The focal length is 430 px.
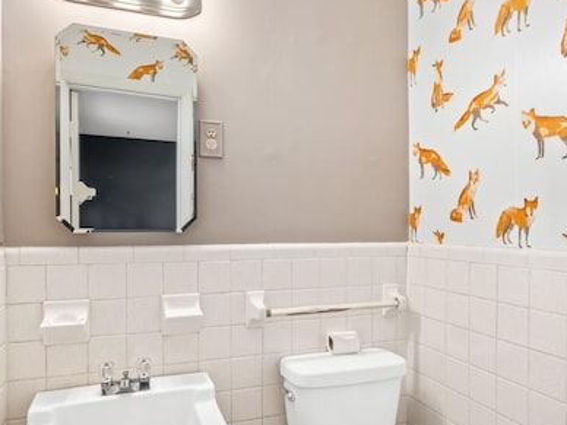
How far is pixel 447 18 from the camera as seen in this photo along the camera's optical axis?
1.61 meters

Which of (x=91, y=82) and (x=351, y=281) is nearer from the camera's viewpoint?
(x=91, y=82)

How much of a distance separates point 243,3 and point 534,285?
1.35m

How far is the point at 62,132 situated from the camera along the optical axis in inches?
54.1

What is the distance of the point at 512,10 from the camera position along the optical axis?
1.33 m

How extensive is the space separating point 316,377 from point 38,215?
102 cm

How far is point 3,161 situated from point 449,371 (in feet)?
5.36

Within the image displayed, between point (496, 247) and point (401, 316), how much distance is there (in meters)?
0.53

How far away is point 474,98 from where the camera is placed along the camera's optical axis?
1465 mm

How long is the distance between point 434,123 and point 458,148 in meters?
0.18

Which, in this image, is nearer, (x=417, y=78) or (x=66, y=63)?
(x=66, y=63)

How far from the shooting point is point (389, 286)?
1.74m

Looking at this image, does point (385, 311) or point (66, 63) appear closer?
point (66, 63)

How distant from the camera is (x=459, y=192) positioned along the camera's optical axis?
1.53m

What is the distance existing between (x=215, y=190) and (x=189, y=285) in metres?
0.34

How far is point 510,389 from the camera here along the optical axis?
1288 millimetres

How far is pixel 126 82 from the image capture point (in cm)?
144

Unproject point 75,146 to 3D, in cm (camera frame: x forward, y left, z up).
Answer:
(138, 65, 20)

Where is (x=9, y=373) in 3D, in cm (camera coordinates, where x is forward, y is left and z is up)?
(131, 83, -49)

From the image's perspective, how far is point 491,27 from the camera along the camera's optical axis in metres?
1.40

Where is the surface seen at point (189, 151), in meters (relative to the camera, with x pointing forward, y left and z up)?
(1.49, 0.32, 0.21)
